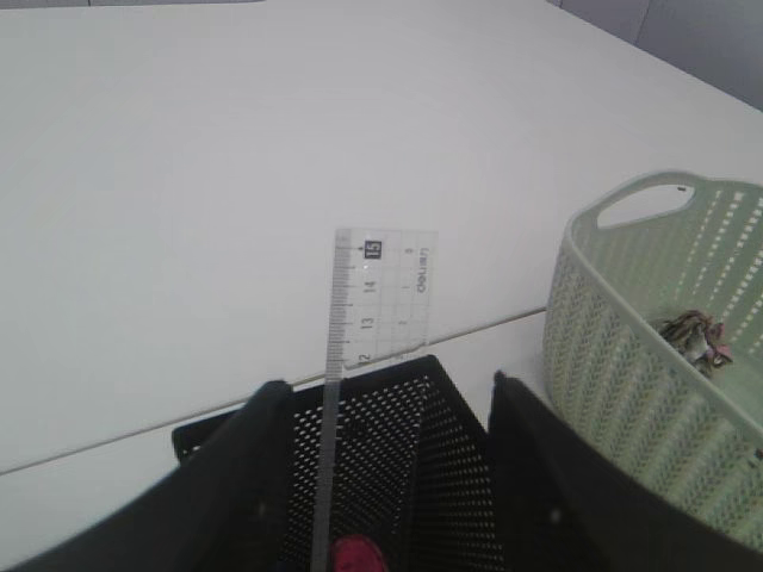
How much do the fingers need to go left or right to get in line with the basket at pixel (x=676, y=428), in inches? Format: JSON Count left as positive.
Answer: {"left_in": -3.9}
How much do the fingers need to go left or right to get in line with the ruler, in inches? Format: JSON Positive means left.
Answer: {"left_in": 0.1}
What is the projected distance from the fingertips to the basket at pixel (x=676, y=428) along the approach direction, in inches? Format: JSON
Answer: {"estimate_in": 2.8}
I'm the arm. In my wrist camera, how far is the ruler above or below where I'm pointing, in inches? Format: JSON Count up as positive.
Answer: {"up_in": 0.7}
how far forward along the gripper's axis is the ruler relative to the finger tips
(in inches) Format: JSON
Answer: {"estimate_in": 1.6}
